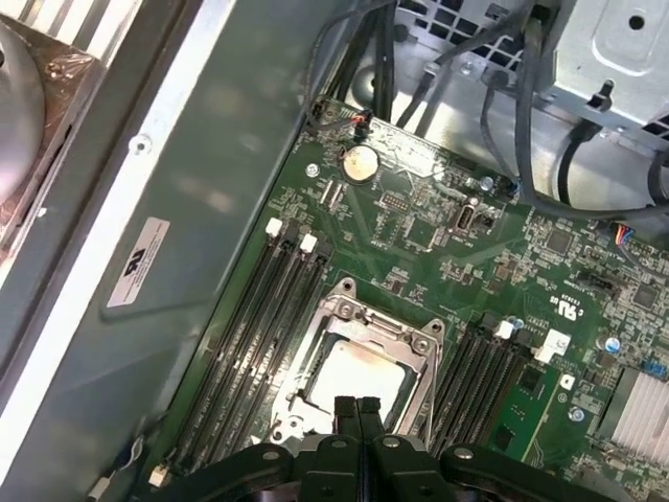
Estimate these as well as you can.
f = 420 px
<question>Tell me the distance from the camera to the cover seen at [382, 327]. [cm] Format: JSON</question>
<answer>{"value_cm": 23.1}</answer>
<question>The board seen at [417, 224] or pixel [287, 31], farther from camera? Format: JSON</question>
<answer>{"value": "board seen at [417, 224]"}</answer>
<question>What's the depth of pixel [144, 312] in this frame in cm? Format: JSON</question>
<answer>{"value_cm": 15.1}</answer>
